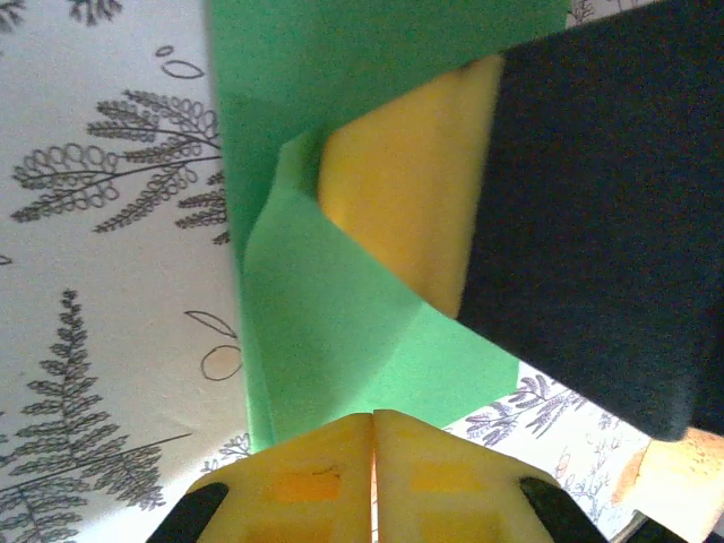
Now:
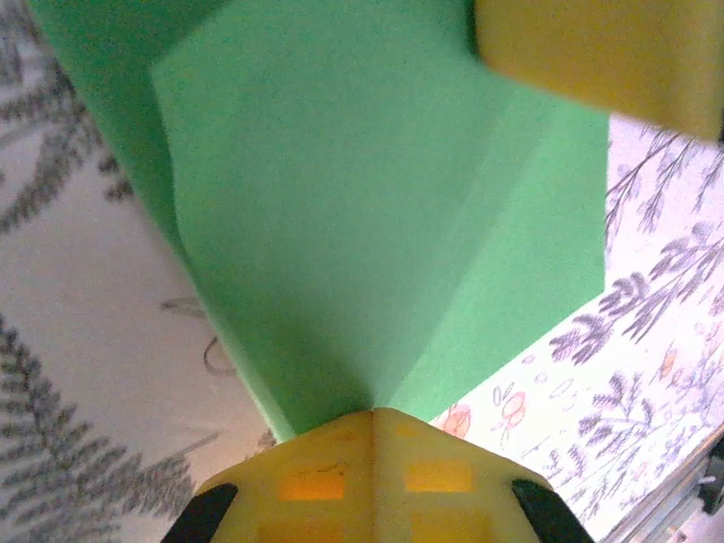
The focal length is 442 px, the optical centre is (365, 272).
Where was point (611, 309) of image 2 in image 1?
[518, 402]
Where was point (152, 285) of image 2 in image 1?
[184, 295]
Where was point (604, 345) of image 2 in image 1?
[510, 434]
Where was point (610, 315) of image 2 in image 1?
[516, 407]
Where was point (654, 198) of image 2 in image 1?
hidden
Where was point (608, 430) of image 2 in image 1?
hidden
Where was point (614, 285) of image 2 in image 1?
[522, 381]
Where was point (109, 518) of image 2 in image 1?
[81, 491]
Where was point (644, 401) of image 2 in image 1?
hidden
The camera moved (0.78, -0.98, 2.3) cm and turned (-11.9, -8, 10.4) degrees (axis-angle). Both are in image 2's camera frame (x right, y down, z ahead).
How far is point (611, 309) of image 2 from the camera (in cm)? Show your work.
Same point in image 1: (518, 402)
Lens distortion: small
With the camera's turn undone = (518, 402) rotated by (11.9, 8, -10.4) degrees = (598, 276)
Parallax in y = 276 - 309 = -33 px
Pixels from centre = 276 - 272 = 4 px
Depth = (focal length × move down - pixels from centre × move ahead) / parallax = (442 × (-0.98) - 4 × 2.3) / (-33) = (-433.16 - 9.2) / (-33) = -442.36 / (-33) = 13.4 cm
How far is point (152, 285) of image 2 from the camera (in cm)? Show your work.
Same point in image 1: (184, 295)
Lens distortion: small
With the camera's turn undone = (184, 295) rotated by (11.9, 8, -10.4) degrees = (251, 230)
Parallax in x = 251 - 152 = 99 px
Pixels from centre = 251 - 365 = -114 px
Depth = (focal length × move right - pixels from centre × move ahead) / parallax = (442 × 0.78 - (-114) × 2.3) / 99 = (344.76 - (-262.2)) / 99 = 606.96 / 99 = 6.1 cm
